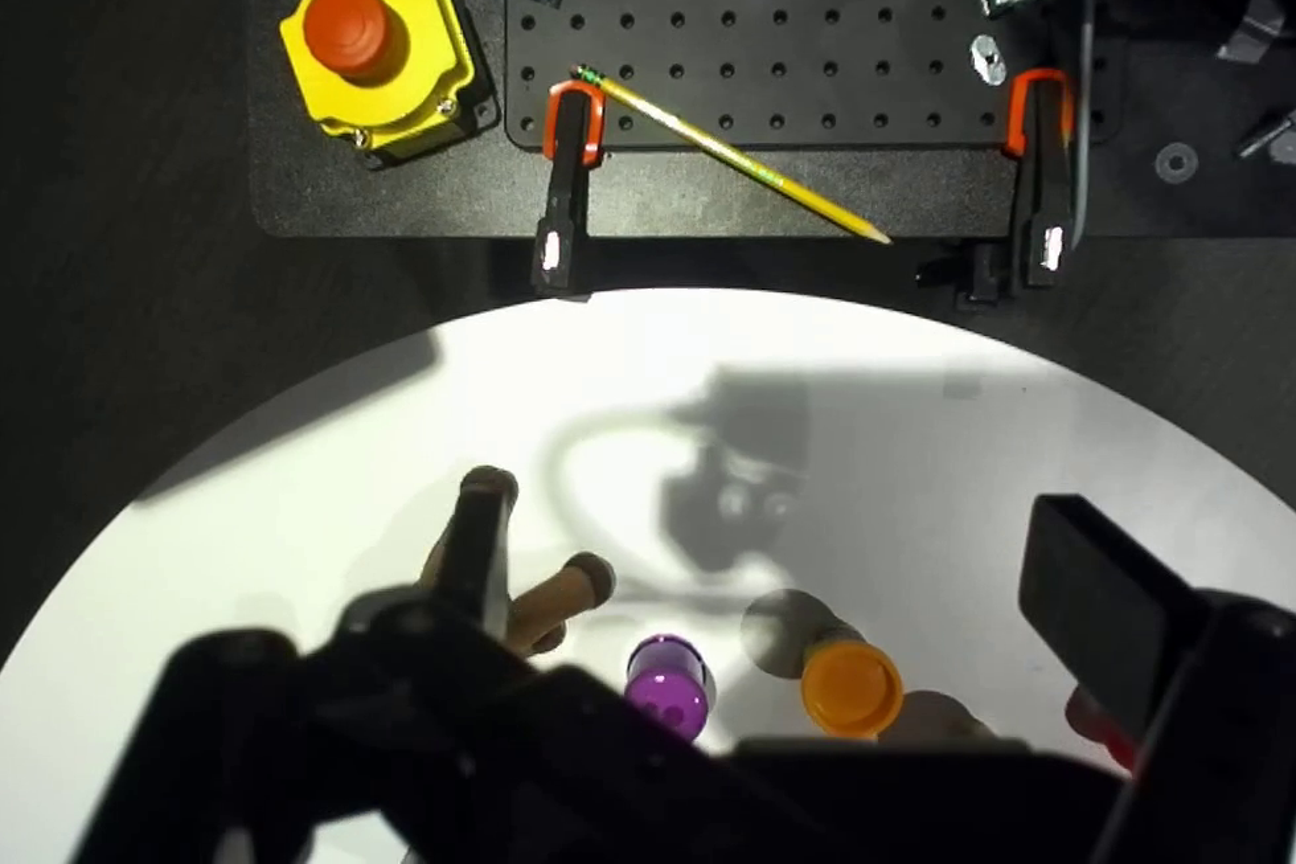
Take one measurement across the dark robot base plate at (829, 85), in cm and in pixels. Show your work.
True size ≈ 27.4 cm
Opposite edges: (506, 30), (1049, 27)
Apparent size = sqrt((1049 - 506)^2 + (30 - 27)^2) = 543 px
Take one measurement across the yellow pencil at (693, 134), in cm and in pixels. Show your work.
True size ≈ 18.5 cm
Opposite edges: (573, 68), (888, 242)
Apparent size = sqrt((888 - 573)^2 + (242 - 68)^2) = 360 px
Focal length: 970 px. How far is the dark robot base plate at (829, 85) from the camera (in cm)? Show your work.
Depth = focal length * true size / apparent size = 970 * 27.4 / 543 = 48.9 cm
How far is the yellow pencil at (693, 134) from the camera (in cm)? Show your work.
Depth = focal length * true size / apparent size = 970 * 18.5 / 360 = 49.8 cm
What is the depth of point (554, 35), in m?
0.51
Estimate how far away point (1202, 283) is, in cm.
126.5
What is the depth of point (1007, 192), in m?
0.49
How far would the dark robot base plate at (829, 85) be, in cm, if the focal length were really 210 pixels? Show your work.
Depth = focal length * true size / apparent size = 210 * 27.4 / 543 = 10.6 cm
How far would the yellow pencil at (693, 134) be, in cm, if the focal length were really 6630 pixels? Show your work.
Depth = focal length * true size / apparent size = 6630 * 18.5 / 360 = 340.7 cm
